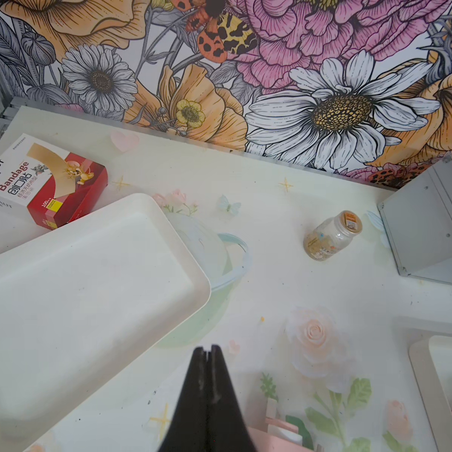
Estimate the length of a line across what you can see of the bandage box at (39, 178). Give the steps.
Actual span: about 10.9 cm
Endpoints: (24, 218), (53, 145)
Apparent span = sqrt((53 - 24)^2 + (218 - 145)^2) = 79 px
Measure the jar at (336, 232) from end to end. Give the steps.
Actual span: about 10.3 cm
Endpoints: (308, 255), (357, 216)
Apparent span = sqrt((357 - 308)^2 + (255 - 216)^2) = 63 px
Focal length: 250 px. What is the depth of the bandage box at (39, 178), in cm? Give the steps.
Distance from the camera = focal length * actual span / apparent span = 250 * 10.9 / 79 = 34.5 cm
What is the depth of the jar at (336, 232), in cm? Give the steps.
Distance from the camera = focal length * actual span / apparent span = 250 * 10.3 / 63 = 40.9 cm
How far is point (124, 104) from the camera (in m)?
0.50
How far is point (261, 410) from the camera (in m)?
0.33
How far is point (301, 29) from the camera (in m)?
0.38
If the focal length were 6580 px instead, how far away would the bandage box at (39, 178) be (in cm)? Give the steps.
Distance from the camera = focal length * actual span / apparent span = 6580 * 10.9 / 79 = 907.9 cm
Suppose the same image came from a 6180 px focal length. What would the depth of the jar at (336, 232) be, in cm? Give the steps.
Distance from the camera = focal length * actual span / apparent span = 6180 * 10.3 / 63 = 1010.4 cm
